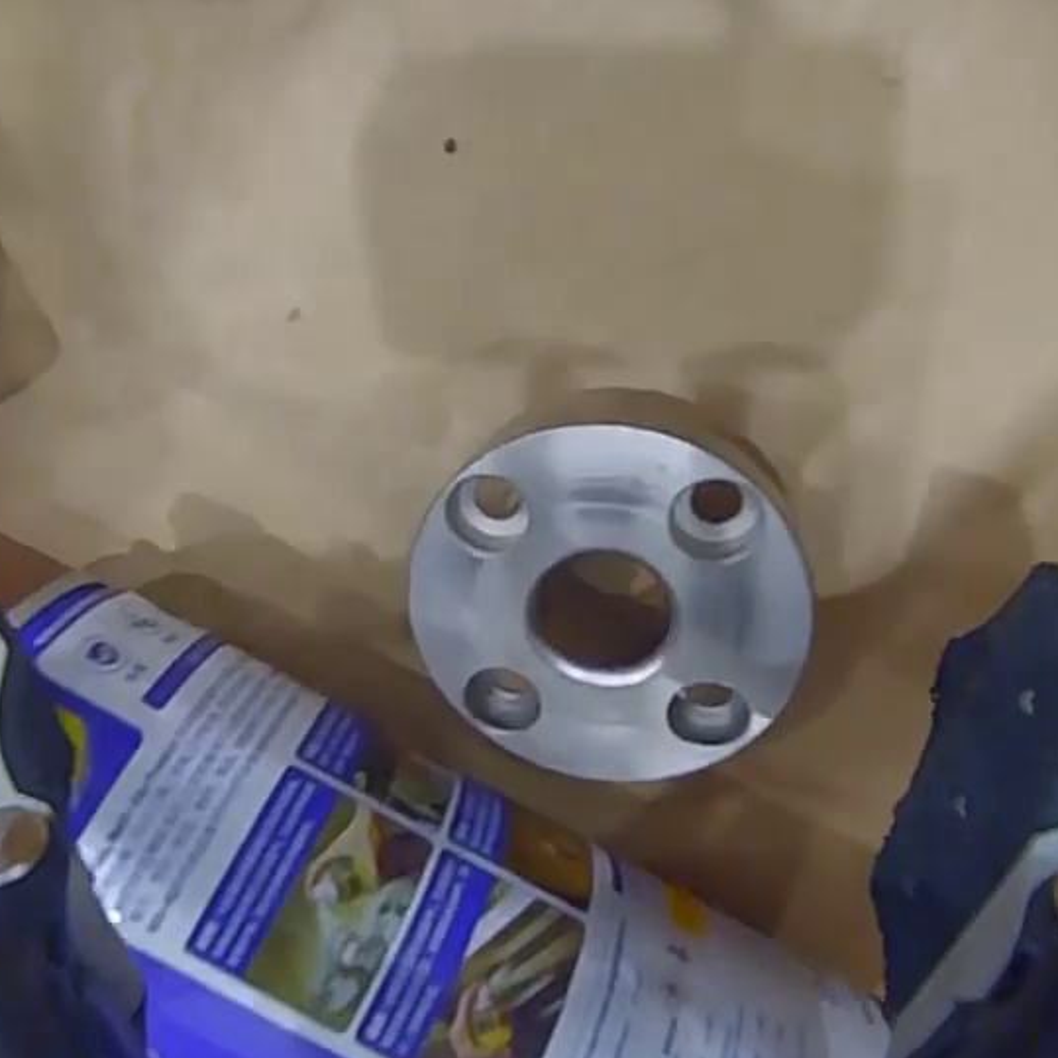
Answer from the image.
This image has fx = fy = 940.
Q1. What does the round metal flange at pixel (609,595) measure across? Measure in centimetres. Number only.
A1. 5.6

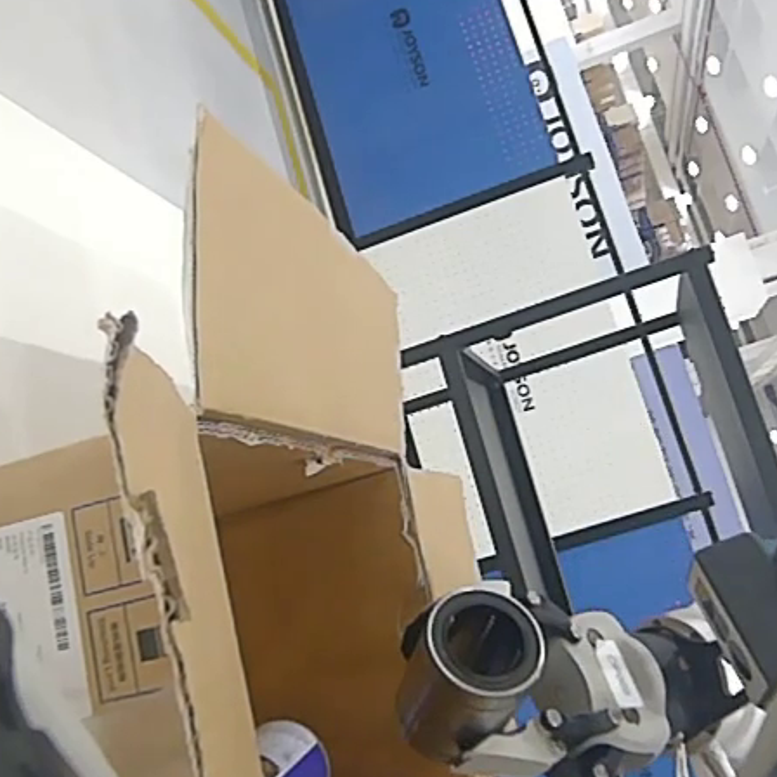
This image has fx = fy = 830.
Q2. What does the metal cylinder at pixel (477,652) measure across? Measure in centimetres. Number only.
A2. 4.8

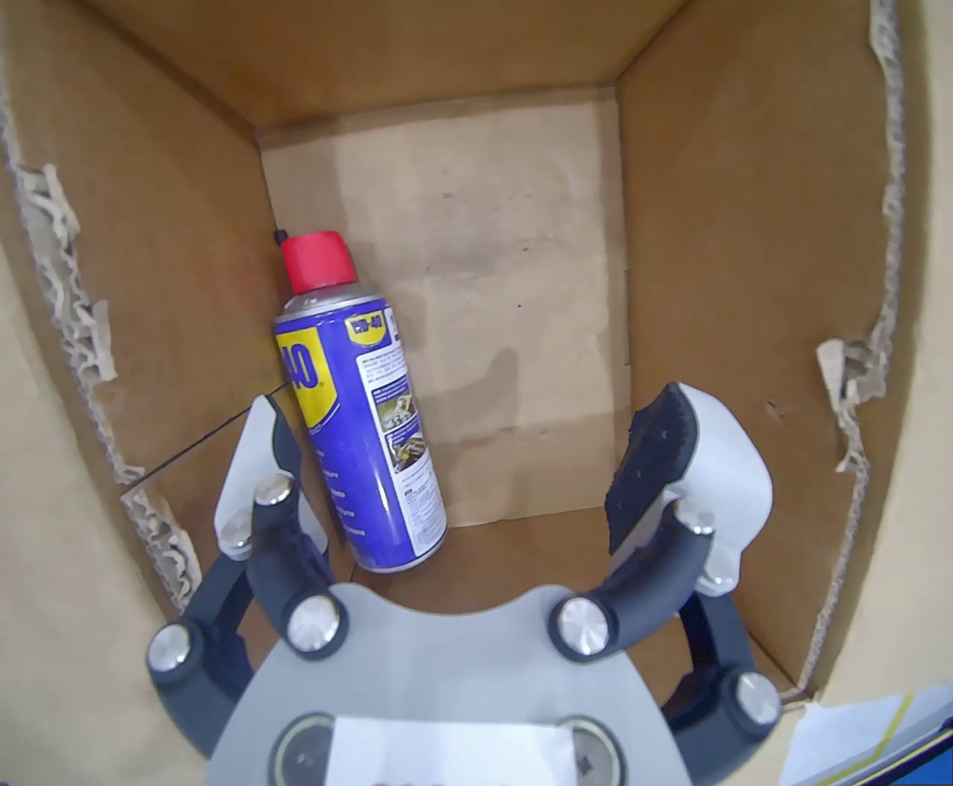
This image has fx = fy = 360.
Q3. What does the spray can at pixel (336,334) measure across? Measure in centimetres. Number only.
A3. 5.8

